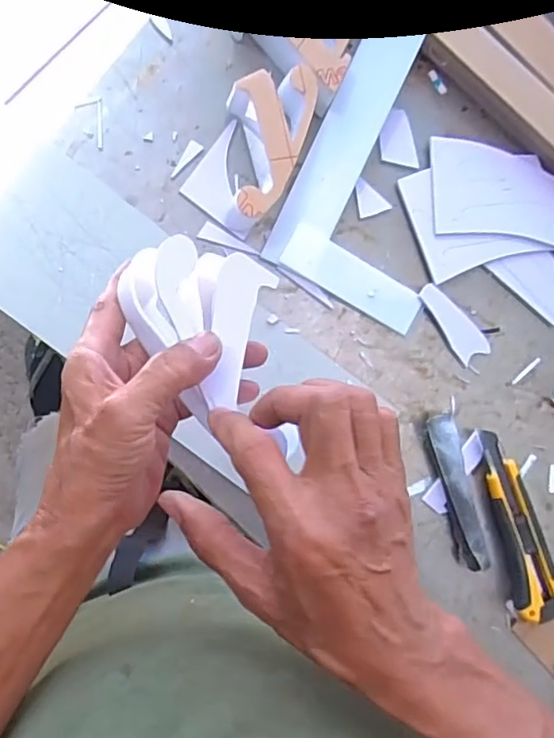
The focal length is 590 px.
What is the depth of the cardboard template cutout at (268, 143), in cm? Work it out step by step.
Edge pixels: (249, 74), (262, 218)
Real size ≈ 12.4 cm
Apparent size = √((262 − 249)² + (218 − 74)²) = 145 px
Depth = focal length × real size ÷ apparent size = 590 × 12.4 ÷ 145 = 50.5 cm
